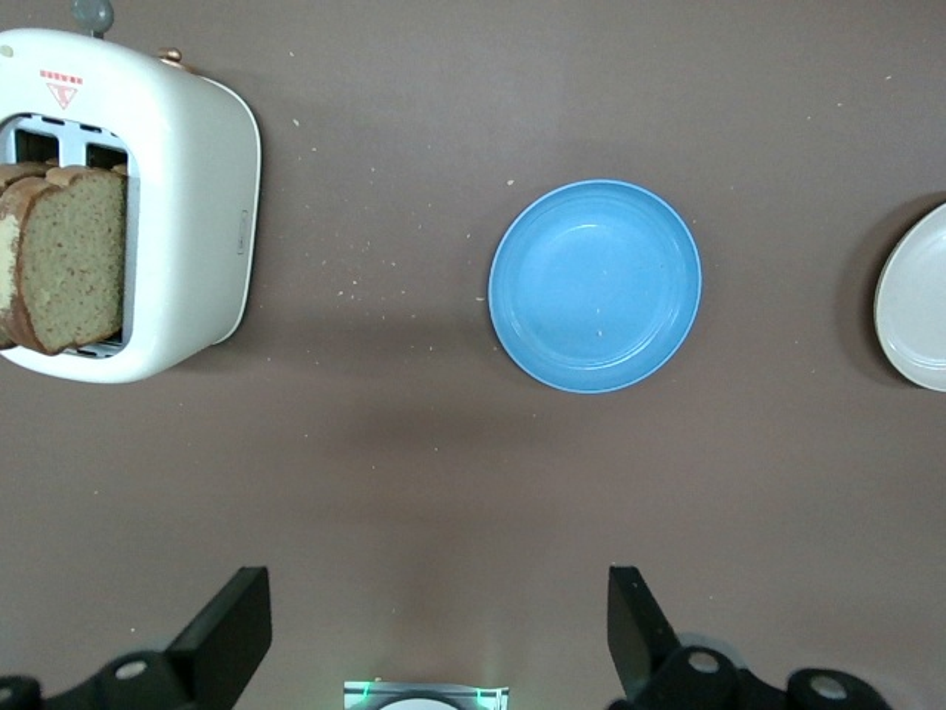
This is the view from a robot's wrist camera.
**Question:** If the camera rolled a half turn around its lens axis, which side of the image would the toaster be on, left or right?
[A] right [B] left
**Answer:** A

**Question:** Someone sees this photo directly on a screen. Which half, right or left, should they look at to find the toaster?
[A] left [B] right
**Answer:** A

